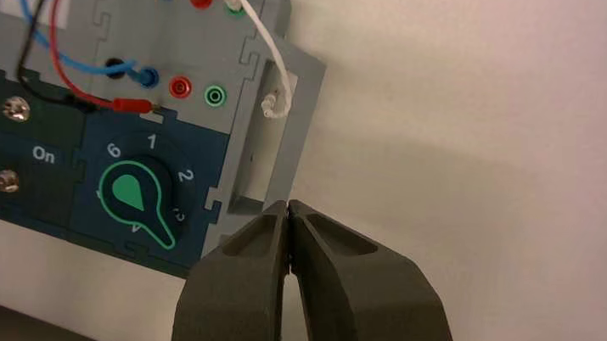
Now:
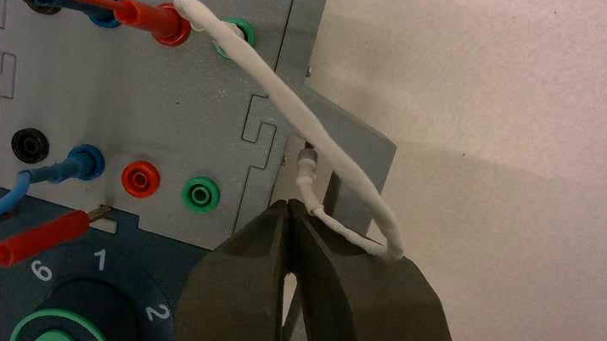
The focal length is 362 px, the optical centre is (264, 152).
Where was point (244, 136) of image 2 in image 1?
[241, 60]
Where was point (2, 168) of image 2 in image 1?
[95, 83]
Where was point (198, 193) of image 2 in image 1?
[214, 95]
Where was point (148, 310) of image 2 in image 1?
[180, 174]
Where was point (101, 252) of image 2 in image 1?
[152, 136]
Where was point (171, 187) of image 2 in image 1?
[198, 91]
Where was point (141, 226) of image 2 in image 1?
[178, 118]
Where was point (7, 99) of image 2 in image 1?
[103, 41]
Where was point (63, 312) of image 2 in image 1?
[134, 162]
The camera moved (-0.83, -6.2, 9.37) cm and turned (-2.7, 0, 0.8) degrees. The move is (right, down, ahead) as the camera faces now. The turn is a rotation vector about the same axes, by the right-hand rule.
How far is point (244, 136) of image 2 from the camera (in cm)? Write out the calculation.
Same point in image 1: (241, 60)
Lens distortion: small
With the camera's turn undone = (241, 60) rotated by (2.7, 0, -0.8) degrees = (239, 42)
Parallax in y = 42 - 136 = -94 px
Pixels from centre = 42 - 152 = -110 px
Depth = (focal length * move down - pixels from centre * move ahead) / parallax = (362 * (-6.2) - (-110) * 9.37) / (-94) = (-2244.4 - (-1030.7)) / (-94) = -1213.7 / (-94) = 12.9 cm
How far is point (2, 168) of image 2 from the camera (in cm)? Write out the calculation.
Same point in image 1: (95, 83)
Lens distortion: small
With the camera's turn undone = (95, 83) rotated by (2.7, 0, -0.8) degrees = (92, 68)
Parallax in y = 68 - 168 = -100 px
Pixels from centre = 68 - 152 = -84 px
Depth = (focal length * move down - pixels from centre * move ahead) / parallax = (362 * (-6.2) - (-84) * 9.37) / (-100) = (-2244.4 - (-787.08)) / (-100) = -1457.32 / (-100) = 14.6 cm
